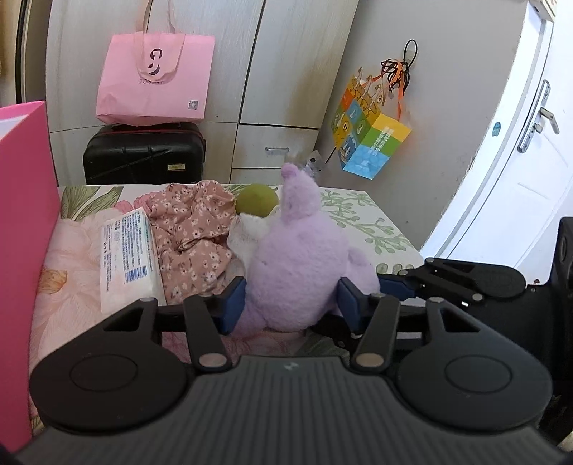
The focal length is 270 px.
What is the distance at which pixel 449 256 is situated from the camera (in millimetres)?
682

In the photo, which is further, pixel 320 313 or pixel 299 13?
pixel 299 13

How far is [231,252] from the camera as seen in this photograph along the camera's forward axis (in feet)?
0.61

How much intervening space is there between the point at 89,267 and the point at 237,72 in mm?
806

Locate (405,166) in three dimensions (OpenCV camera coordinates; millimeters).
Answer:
(310, -146, 663)

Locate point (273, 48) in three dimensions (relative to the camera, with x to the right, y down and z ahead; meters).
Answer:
(-0.054, -0.577, 0.761)

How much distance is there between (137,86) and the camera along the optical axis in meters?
0.56

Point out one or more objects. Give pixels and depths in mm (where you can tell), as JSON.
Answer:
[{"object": "pink open box", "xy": [21, 229]}, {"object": "wrapped tissue pack", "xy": [127, 258], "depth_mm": 149}, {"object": "crumpled floral garment", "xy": [193, 233], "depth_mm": 178}, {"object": "floral bedspread", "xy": [358, 218], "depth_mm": 323}, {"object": "green ball", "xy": [256, 204], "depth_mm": 216}, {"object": "purple plush toy", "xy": [301, 258], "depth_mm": 138}]

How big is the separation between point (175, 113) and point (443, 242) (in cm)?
79.4

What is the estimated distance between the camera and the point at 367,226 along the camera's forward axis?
31.4cm

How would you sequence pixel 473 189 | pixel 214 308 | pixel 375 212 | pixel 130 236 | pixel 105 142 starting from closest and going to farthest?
1. pixel 214 308
2. pixel 130 236
3. pixel 375 212
4. pixel 473 189
5. pixel 105 142

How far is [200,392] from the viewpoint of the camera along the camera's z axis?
0.150 ft

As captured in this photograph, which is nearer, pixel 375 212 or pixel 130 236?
pixel 130 236

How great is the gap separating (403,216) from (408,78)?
39.2 cm

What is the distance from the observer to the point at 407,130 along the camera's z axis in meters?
0.60

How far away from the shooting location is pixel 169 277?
0.533ft

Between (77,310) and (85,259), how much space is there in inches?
1.92

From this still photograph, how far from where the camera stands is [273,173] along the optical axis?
1.12 meters
